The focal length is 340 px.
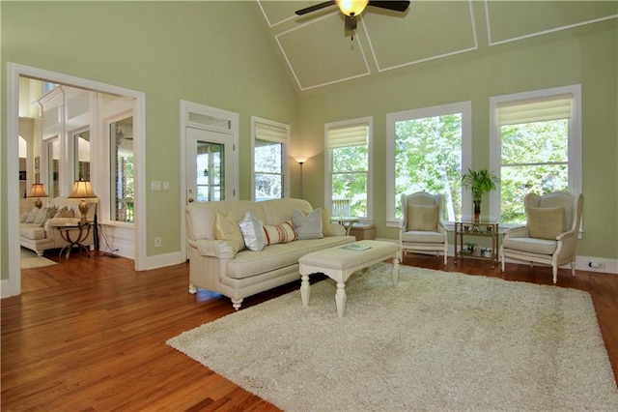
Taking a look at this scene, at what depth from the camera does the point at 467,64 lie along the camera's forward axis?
5266 millimetres

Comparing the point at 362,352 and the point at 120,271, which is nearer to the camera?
the point at 362,352

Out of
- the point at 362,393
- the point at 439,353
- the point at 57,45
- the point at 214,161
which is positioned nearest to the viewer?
the point at 362,393

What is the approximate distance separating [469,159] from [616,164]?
1704 millimetres

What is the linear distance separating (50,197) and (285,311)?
7.47m

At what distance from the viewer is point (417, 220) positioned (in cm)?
535

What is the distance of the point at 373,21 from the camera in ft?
17.2

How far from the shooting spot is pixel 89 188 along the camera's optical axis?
18.5 ft

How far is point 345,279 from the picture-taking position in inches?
110

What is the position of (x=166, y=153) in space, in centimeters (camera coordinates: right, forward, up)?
(-202, 483, 75)

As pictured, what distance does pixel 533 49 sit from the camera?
4.75 meters

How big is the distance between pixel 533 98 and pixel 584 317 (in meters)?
3.25

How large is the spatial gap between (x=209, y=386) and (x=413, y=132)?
16.8ft

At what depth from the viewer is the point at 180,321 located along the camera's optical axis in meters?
2.76

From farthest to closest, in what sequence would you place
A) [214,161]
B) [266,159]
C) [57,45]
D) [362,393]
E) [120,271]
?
[266,159]
[214,161]
[120,271]
[57,45]
[362,393]

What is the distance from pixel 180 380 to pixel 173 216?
11.1ft

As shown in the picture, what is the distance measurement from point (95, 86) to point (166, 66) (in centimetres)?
107

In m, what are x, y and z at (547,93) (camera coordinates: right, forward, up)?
(3.25, 4.64, 1.53)

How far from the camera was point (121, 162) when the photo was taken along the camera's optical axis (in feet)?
19.4

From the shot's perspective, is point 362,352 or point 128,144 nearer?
point 362,352

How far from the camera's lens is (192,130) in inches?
203

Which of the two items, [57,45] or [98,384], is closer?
[98,384]

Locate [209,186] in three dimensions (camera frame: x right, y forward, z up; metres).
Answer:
(-1.61, 5.50, 0.32)
